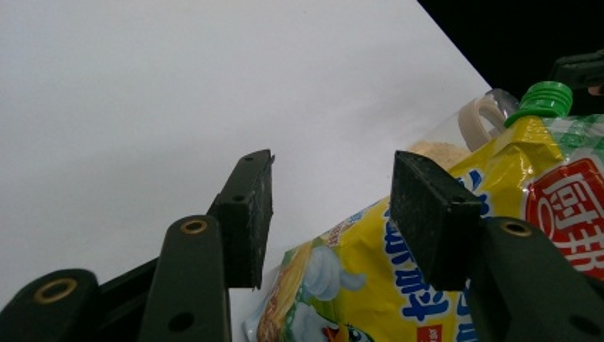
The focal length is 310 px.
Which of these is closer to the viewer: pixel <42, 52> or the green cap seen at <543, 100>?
The green cap seen at <543, 100>
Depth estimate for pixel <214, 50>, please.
30.3 cm
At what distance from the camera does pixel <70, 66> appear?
23.2 cm
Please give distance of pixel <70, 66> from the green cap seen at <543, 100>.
29.7 cm
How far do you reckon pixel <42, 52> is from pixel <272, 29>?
22.0 cm
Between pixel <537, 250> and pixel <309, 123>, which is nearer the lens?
Pixel <537, 250>
